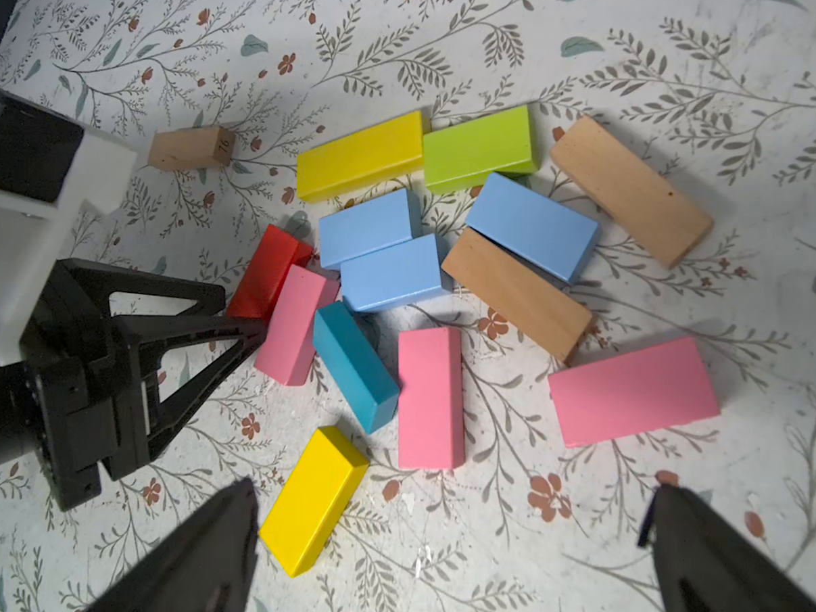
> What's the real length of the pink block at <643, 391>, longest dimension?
6.0 centimeters.
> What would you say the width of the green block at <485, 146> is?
3.3 centimeters.
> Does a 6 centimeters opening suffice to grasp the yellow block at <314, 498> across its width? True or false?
True.
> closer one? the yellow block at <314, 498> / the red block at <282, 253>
The yellow block.
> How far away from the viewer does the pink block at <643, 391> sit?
18.2 centimeters.
